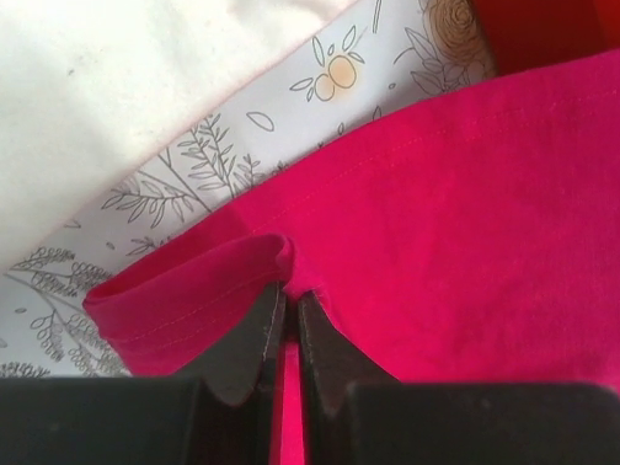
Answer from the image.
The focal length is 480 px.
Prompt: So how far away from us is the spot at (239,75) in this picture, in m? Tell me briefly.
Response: From the lens, the spot at (239,75) is about 0.132 meters away.

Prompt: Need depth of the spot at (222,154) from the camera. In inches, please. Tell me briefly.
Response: The z-distance from the camera to the spot at (222,154) is 6.8 inches.

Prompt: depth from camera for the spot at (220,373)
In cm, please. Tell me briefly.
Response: Along the camera's viewing axis, the spot at (220,373) is 8.0 centimeters out.

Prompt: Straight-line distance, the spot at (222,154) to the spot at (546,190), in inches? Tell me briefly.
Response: Measured in 3D, the distance from the spot at (222,154) to the spot at (546,190) is 4.8 inches.

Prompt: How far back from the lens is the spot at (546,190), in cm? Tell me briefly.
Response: From where the picture was taken, the spot at (546,190) is about 18.5 centimeters away.

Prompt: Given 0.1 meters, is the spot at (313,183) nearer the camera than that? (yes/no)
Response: no

